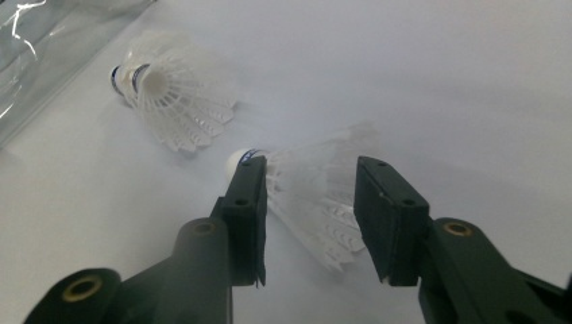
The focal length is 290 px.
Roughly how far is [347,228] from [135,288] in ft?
0.338

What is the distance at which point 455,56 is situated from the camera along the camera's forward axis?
0.605ft

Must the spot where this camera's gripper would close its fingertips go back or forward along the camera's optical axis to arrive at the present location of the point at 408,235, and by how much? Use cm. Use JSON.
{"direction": "back", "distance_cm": 3.9}

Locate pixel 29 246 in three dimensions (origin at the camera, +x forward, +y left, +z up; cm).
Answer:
(19.1, 16.8, -5.6)

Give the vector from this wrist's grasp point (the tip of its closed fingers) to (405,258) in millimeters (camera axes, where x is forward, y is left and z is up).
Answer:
(-38, -22, -18)

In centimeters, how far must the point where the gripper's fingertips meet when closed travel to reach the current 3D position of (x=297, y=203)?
5.0

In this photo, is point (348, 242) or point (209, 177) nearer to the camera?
point (348, 242)

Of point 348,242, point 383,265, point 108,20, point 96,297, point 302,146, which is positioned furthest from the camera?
point 108,20

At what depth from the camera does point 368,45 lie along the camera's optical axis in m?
0.206

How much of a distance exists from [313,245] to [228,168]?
72mm

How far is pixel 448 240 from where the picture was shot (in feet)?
0.213

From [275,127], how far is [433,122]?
94 millimetres

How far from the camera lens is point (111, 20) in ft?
1.017

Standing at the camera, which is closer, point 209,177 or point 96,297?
point 96,297

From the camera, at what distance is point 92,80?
0.265m

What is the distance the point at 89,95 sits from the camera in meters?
0.256

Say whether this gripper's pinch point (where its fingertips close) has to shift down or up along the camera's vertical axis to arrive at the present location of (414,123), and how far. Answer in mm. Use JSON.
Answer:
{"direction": "up", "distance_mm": 28}

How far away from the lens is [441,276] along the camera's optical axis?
62 millimetres

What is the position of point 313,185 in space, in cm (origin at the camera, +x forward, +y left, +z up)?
(15.9, -1.5, -1.3)

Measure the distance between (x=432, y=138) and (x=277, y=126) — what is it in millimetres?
92

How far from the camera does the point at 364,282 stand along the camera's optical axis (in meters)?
0.134

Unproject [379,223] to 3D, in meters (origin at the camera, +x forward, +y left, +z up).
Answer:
(0.082, -0.026, -0.017)

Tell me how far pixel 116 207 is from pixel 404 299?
175 mm

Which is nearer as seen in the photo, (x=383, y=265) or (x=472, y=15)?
(x=383, y=265)

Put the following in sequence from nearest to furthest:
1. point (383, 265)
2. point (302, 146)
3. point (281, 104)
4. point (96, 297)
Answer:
1. point (96, 297)
2. point (383, 265)
3. point (302, 146)
4. point (281, 104)

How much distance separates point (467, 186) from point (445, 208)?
16 millimetres

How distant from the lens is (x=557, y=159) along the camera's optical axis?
0.137 m
